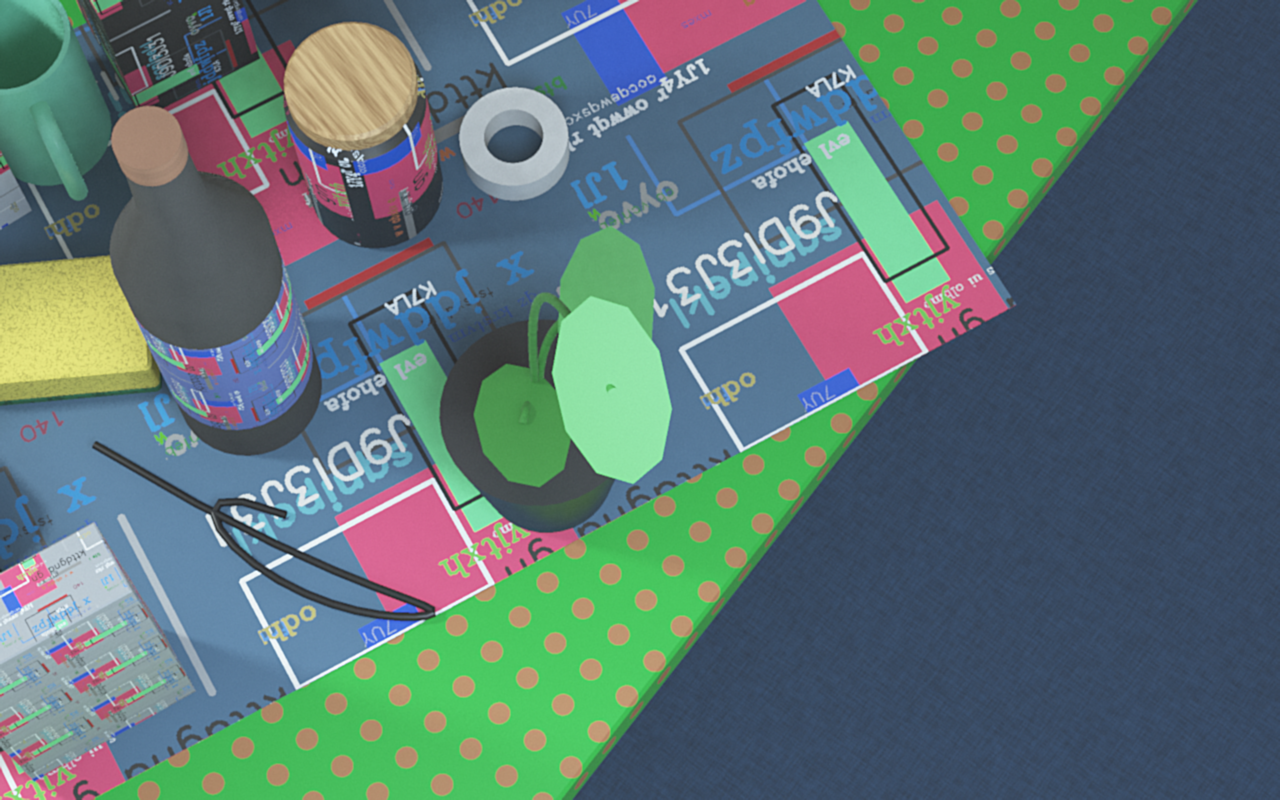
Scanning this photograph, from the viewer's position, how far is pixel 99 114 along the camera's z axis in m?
1.546

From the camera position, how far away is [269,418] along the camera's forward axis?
1467mm

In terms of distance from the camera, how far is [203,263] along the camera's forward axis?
131.0cm

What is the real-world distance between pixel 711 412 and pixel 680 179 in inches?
5.31

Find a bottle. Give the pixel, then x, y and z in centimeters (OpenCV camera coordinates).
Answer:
(210, 293), at (-19.6, -4.9, 132.3)

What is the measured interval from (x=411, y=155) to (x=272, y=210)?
4.97 inches

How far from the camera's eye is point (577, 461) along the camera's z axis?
1.409m

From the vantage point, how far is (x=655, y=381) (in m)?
1.123

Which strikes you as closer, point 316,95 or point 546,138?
point 316,95

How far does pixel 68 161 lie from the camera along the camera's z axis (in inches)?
58.26

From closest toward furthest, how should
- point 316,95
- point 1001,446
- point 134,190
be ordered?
1. point 134,190
2. point 316,95
3. point 1001,446

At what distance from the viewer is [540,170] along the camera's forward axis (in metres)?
1.540

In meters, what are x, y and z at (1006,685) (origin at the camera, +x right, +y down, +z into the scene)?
(0.294, 0.229, 2.323)

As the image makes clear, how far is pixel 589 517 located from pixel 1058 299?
3.395 feet

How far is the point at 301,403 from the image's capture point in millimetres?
1484

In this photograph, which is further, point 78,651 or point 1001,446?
point 1001,446

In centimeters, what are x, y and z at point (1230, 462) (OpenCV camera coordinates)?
(48.7, 5.2, 238.6)

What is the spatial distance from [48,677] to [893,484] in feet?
3.798
